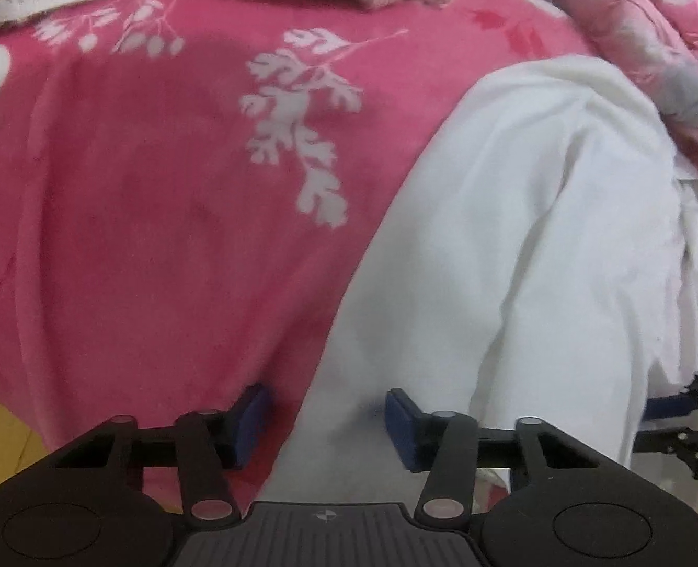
the spot at (586,236)-the spot at (59,562) closer to camera ... The spot at (59,562).
deeper of the spot at (432,215) and the spot at (17,379) ... The spot at (432,215).
the spot at (586,236)–the spot at (597,551) distance ... 9.8 inches.
more distant of the spot at (376,462) / the spot at (597,551) ... The spot at (376,462).
depth to the spot at (472,61) ... 11.1 inches.
